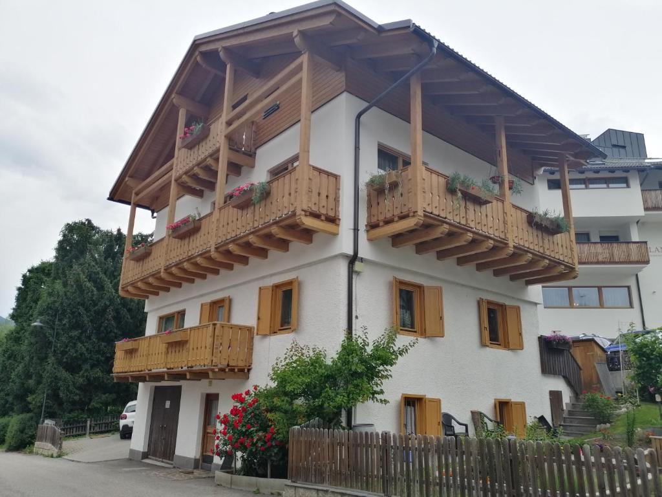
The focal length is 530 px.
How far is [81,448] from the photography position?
2181 centimetres

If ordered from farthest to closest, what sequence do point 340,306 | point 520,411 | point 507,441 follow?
point 520,411, point 340,306, point 507,441

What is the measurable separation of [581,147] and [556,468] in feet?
36.9

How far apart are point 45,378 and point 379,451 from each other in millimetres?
23803

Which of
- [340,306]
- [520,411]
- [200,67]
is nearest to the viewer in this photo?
[340,306]

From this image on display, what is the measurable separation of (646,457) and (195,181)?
13607 mm

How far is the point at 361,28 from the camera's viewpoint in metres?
11.0

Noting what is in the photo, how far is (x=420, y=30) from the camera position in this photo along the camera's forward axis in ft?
34.2

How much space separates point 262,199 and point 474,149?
6.82 meters

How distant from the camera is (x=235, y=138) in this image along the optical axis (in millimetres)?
15617

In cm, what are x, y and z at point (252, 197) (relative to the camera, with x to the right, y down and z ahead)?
(-176, -114, 1183)

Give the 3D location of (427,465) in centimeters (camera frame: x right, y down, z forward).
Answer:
(136, 307, 748)

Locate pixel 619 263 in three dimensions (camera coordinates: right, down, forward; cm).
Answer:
(1517, 76, 2777)

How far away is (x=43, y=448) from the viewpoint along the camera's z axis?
71.4 feet

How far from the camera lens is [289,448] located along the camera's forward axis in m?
9.36

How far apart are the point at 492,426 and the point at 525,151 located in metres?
8.63

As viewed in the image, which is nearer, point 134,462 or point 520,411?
point 520,411

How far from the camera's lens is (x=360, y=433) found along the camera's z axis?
27.6ft

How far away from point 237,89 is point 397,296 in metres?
9.08

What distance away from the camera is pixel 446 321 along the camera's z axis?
1271cm

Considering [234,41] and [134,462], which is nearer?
[234,41]

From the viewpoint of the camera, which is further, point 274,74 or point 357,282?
point 274,74

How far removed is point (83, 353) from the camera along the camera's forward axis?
27.4 meters
